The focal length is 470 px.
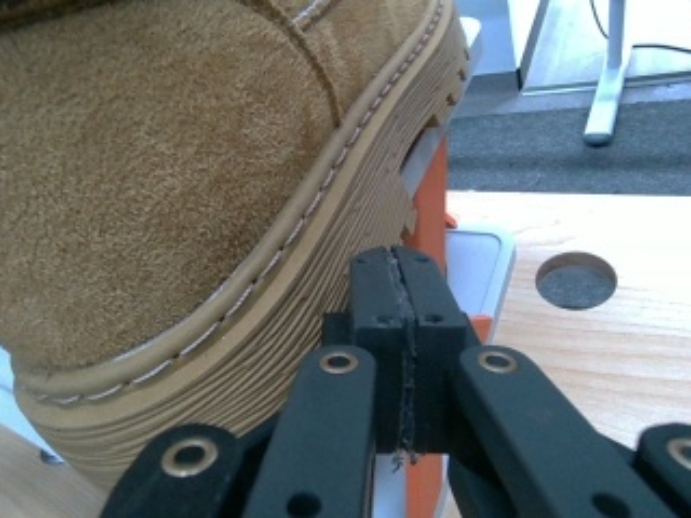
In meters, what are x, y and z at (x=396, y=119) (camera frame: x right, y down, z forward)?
(0.017, -0.047, 0.157)

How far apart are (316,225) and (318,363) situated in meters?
0.068

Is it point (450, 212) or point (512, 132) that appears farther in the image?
point (512, 132)

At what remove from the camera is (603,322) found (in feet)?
0.942

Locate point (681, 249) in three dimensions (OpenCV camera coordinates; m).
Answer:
(0.218, -0.006, 0.301)

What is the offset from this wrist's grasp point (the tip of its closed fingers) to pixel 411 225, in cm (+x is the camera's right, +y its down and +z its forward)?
(1.5, -2.1, 6.4)

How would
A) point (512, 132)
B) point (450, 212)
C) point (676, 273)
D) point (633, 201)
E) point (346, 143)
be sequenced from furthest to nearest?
1. point (512, 132)
2. point (450, 212)
3. point (633, 201)
4. point (676, 273)
5. point (346, 143)

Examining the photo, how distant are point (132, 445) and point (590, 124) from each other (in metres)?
1.431

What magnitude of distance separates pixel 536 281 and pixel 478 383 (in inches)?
11.19

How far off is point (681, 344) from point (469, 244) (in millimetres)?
144

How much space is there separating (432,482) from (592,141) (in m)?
1.279

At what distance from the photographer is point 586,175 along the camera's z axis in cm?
121.5

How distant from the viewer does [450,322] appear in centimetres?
7.9

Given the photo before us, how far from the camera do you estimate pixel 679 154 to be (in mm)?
1150

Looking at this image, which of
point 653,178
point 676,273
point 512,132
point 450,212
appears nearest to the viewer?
point 676,273

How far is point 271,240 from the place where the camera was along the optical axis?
5.04 inches

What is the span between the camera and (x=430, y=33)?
17.3 cm

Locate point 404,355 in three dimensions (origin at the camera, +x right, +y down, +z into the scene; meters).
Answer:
(0.010, 0.017, 0.081)

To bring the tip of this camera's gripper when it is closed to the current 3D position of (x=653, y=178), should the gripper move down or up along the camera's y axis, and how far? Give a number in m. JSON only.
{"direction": "up", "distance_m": 0.206}

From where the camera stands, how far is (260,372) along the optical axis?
11.5 cm

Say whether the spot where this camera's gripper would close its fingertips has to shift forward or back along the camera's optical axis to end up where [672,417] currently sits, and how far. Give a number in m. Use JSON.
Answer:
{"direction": "forward", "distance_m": 0.128}

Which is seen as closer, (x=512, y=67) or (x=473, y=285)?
(x=473, y=285)

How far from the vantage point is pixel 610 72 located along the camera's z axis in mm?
1399

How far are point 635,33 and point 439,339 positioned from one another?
189.8cm

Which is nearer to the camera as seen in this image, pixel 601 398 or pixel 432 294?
pixel 432 294

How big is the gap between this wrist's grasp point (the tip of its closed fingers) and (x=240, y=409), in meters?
0.045

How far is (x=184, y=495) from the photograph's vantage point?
0.166ft
